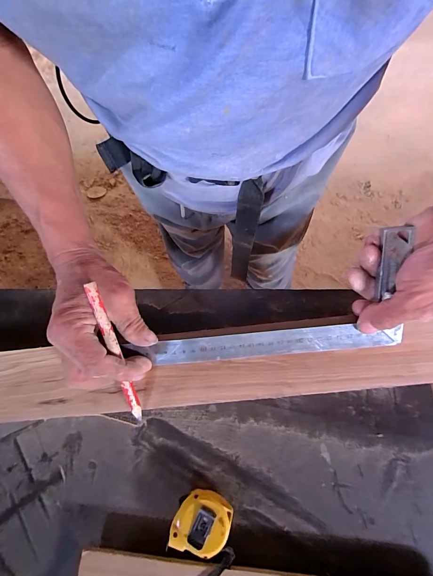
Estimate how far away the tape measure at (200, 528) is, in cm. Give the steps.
Endpoints: (214, 491), (193, 555)
Real size ≈ 7.3 cm
Apparent size = √((214 - 193)² + (555 - 491)²) = 67 px
Focal length ≈ 300 px
Distance = focal length · real size / apparent size = 300 · 7.3 / 67 = 32.7 cm
